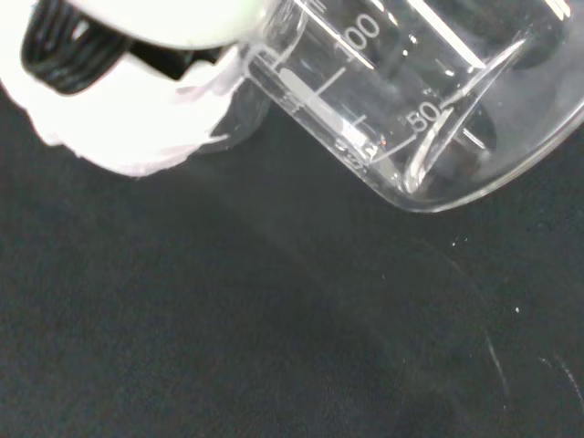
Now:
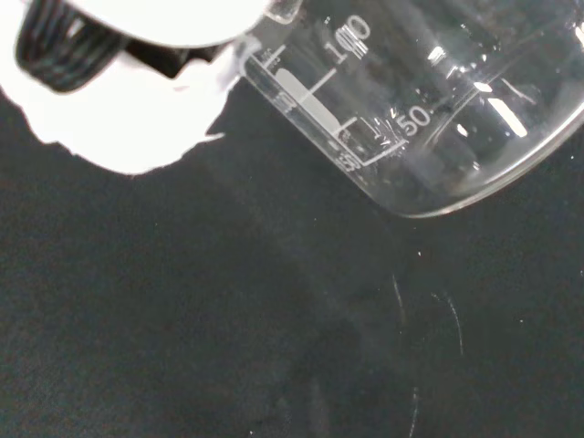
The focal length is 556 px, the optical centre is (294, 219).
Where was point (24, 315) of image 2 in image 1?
[79, 400]
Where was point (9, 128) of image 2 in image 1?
[64, 212]
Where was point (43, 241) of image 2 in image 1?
[97, 321]
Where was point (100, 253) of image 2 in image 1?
[154, 330]
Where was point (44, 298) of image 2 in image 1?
[99, 381]
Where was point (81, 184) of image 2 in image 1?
[133, 261]
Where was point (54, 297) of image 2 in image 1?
[109, 380]
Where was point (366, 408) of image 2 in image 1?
out of view
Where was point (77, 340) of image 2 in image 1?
[132, 426]
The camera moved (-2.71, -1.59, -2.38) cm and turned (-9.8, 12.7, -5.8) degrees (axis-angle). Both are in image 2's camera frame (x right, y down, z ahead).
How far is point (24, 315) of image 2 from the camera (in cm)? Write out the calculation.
Same point in image 1: (79, 400)
Lens distortion: small
With the camera's turn undone = (79, 400) rotated by (9.8, -12.7, 5.8) degrees = (-81, 284)
Shift in x = -81 - 24 = -105 px
Pixels from centre = -81 - 294 = -375 px
Depth = (focal length * move right - pixels from centre * move ahead) / shift = (556 * (-2.71) - (-375) * (-2.38)) / (-105) = (-1506.76 - 892.5) / (-105) = -2399.26 / (-105) = 22.9 cm
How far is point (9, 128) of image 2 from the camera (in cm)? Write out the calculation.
Same point in image 1: (64, 212)
Lens distortion: small
With the camera's turn undone = (64, 212) rotated by (9.8, -12.7, 5.8) degrees = (-98, 74)
Shift in x = -98 - 9 = -107 px
Pixels from centre = -98 - 294 = -392 px
Depth = (focal length * move right - pixels from centre * move ahead) / shift = (556 * (-2.71) - (-392) * (-2.38)) / (-107) = (-1506.76 - 932.96) / (-107) = -2439.72 / (-107) = 22.8 cm
